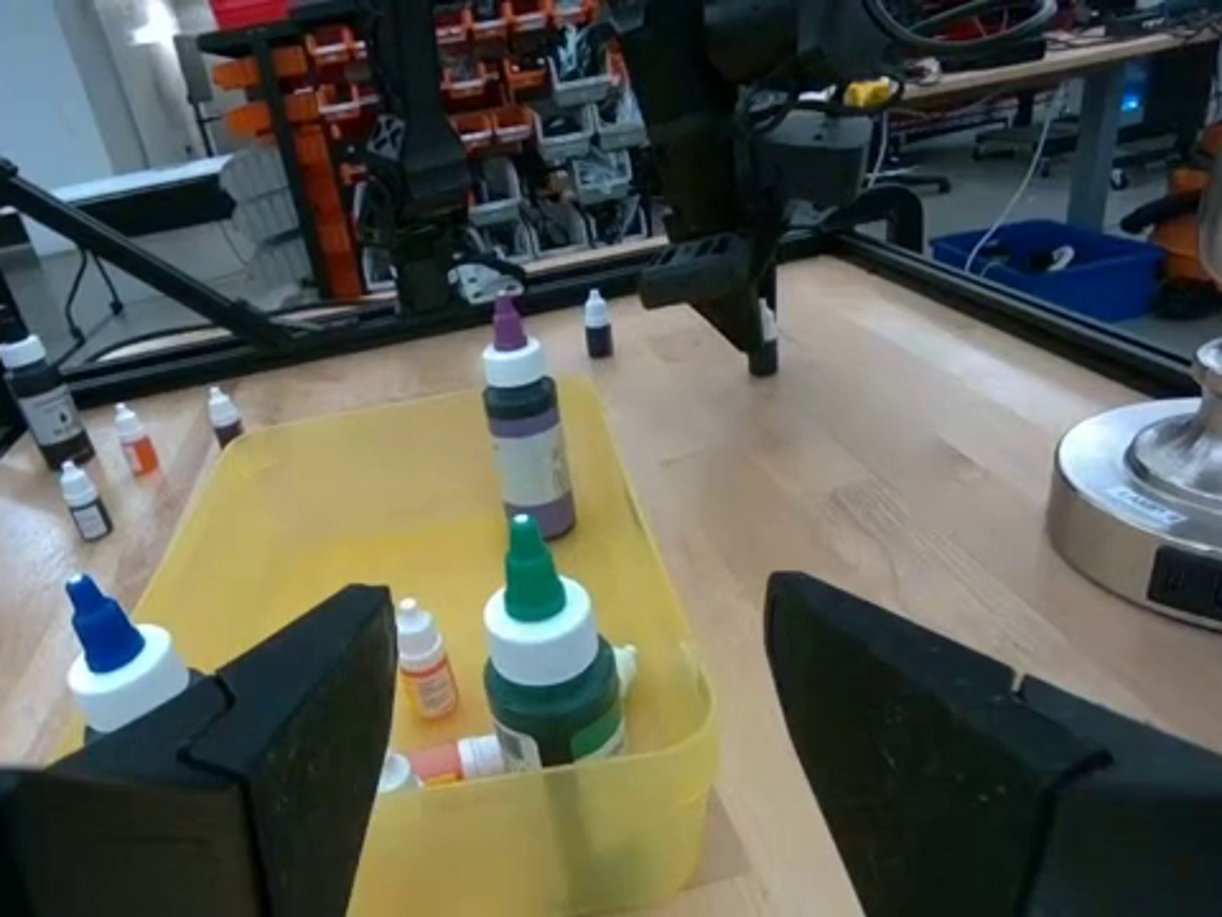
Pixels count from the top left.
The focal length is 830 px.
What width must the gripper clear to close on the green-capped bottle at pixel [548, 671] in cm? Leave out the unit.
2.7
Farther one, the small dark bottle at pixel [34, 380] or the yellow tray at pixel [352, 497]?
small dark bottle
